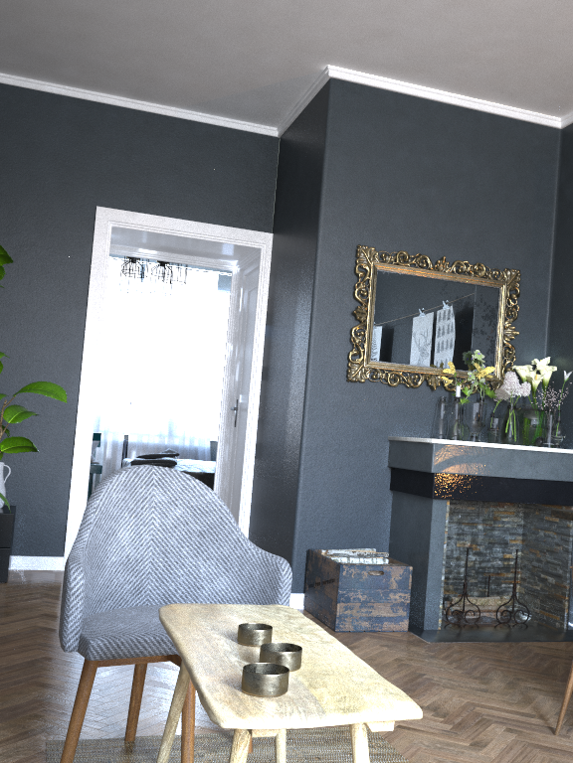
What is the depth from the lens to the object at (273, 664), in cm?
148.4
